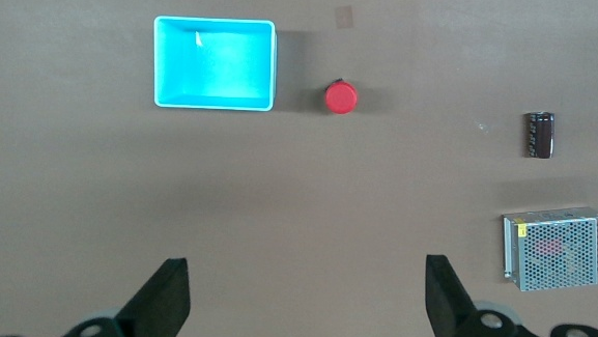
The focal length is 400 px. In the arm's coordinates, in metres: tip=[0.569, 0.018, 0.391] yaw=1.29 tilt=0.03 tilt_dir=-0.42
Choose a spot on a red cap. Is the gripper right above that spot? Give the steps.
Red cap: at (342, 93)
Going straight down, the gripper lands at: (329, 124)
Offset right in the picture ~ 0.017 m
Offset up in the picture ~ 0.048 m
Picture right, in the arm's axes = (cos(yaw), sin(yaw)) = (cos(1.29), sin(1.29)) = (0.277, 0.961)
Picture up, in the arm's axes = (-sin(yaw), cos(yaw)) = (-0.961, 0.277)
Move = offset right * picture right + offset up * picture up = 0.017 * (0.277, 0.961) + 0.048 * (-0.961, 0.277) = (-0.041, 0.030) m
New position = tip + move = (0.569, 0.018) + (-0.041, 0.030) = (0.528, 0.048) m
Length of the move = sqrt((-0.041)**2 + 0.030**2) = 0.051 m
Lined up (within 0.02 m)? 0.051 >= 0.02, so no
